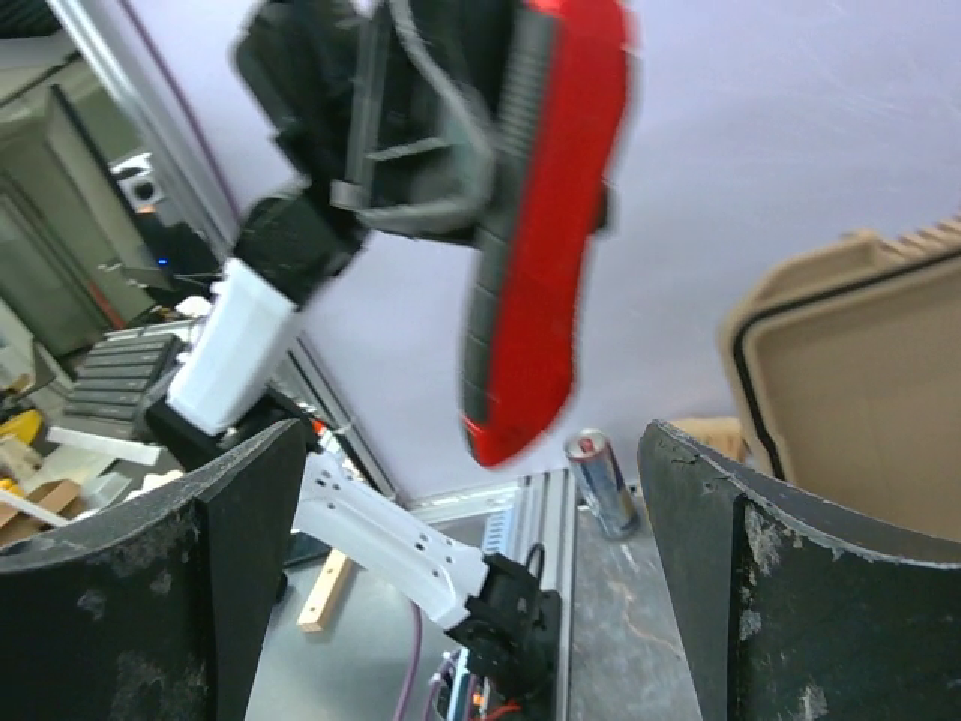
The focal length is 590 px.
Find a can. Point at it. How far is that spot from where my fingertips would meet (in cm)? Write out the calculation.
Where the fingertips would meet: pixel (469, 432), depth: about 14.9 cm
Can: pixel (602, 482), depth: about 68.1 cm
Ahead = object depth - fingertip depth = 68.1 - 14.9 = 53.2 cm
Right of the fingertips: about 14.7 cm
Down from the fingertips: about 12.2 cm
Total distance = sqrt(ahead^2 + right^2 + down^2) = sqrt(53.2^2 + 14.7^2 + 12.2^2) = 56.5 cm
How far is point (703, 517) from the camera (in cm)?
10.8
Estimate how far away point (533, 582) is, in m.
0.564
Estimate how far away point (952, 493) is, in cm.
32.2
